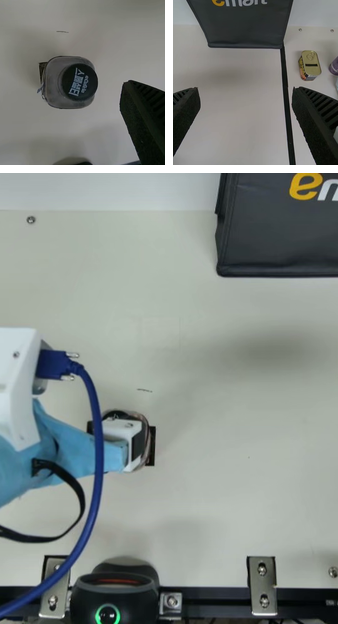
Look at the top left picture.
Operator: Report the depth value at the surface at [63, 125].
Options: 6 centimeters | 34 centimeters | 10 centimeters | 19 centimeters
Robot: 34 centimeters
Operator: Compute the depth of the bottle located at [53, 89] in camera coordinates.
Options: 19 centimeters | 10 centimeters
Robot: 19 centimeters
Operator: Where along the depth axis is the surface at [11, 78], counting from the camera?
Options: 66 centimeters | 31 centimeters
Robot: 31 centimeters
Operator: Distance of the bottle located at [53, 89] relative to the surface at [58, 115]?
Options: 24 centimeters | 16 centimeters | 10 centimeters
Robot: 16 centimeters
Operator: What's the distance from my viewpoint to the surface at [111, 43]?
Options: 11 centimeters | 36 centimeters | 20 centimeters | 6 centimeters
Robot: 36 centimeters
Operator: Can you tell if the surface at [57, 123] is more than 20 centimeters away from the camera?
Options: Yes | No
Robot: Yes
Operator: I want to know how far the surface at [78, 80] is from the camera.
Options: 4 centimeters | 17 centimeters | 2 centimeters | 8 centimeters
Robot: 17 centimeters
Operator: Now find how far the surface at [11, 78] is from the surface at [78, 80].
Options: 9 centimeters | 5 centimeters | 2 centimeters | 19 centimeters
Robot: 19 centimeters
